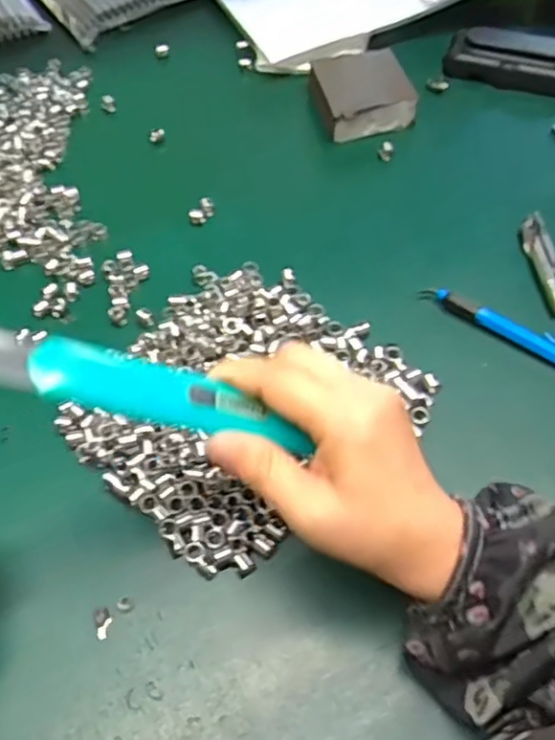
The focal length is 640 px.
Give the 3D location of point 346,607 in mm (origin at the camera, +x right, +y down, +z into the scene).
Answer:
(34, 116, 313)

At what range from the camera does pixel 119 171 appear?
0.51m

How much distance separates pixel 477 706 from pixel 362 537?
92 mm

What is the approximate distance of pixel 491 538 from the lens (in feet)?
0.86

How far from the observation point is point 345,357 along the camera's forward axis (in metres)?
0.39

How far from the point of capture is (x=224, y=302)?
40.8 cm

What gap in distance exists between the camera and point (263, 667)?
0.30 meters

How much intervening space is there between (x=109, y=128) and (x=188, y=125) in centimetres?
6.6

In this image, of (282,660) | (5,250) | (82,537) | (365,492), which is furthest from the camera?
(5,250)

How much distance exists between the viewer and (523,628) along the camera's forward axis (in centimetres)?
25.0

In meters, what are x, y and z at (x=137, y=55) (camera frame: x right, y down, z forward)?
(-0.133, -0.297, 0.604)

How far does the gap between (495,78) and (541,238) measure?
0.20 m

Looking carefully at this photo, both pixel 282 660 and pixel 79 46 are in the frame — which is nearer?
pixel 282 660

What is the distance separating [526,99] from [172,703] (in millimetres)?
525

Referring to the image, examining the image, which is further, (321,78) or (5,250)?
(321,78)

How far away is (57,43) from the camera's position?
0.61 m

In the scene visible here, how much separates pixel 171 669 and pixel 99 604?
0.158ft

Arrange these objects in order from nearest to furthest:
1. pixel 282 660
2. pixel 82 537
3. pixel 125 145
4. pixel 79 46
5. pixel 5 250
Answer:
pixel 282 660, pixel 82 537, pixel 5 250, pixel 125 145, pixel 79 46

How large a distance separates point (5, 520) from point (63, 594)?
0.06 metres

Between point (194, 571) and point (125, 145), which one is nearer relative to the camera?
point (194, 571)

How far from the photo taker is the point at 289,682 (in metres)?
0.29

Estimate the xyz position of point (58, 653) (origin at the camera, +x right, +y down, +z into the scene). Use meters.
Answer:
(-0.106, 0.137, 0.303)

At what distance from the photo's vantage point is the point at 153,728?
0.934 feet
